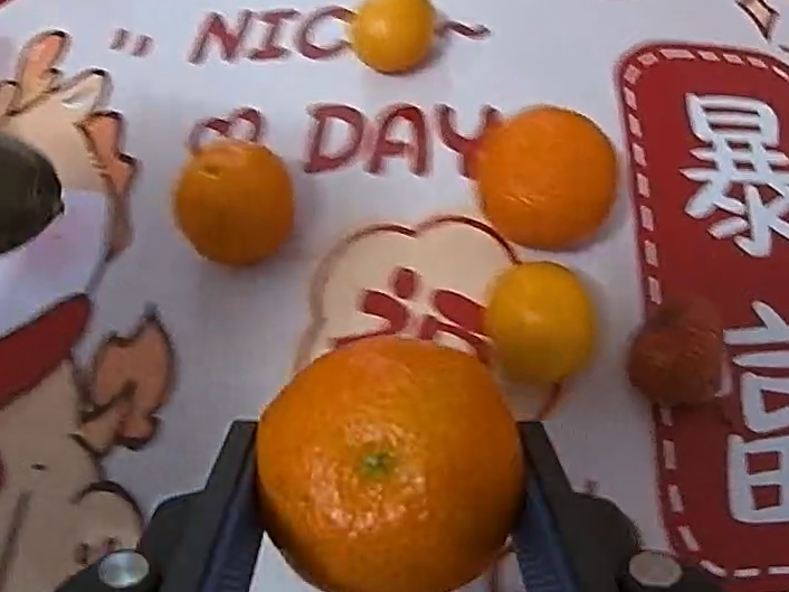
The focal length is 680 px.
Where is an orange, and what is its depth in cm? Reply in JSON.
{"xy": [392, 471], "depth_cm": 9.4}
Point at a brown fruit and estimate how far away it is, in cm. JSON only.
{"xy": [677, 350], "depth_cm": 17.2}
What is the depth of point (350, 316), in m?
0.214
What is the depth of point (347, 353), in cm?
11.0
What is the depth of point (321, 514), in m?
0.094
